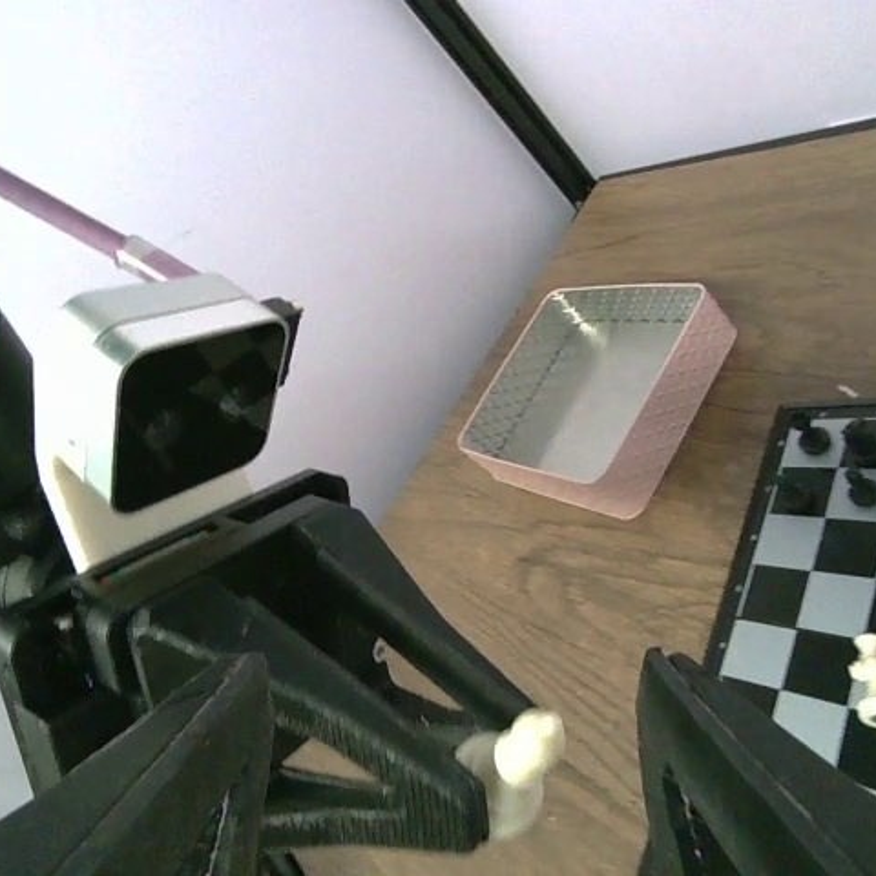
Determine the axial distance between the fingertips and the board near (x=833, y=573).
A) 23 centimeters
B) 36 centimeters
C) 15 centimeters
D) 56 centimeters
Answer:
A
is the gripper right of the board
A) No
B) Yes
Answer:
A
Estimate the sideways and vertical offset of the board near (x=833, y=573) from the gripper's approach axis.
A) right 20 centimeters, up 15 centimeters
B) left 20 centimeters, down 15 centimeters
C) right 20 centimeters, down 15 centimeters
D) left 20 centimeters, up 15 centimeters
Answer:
C
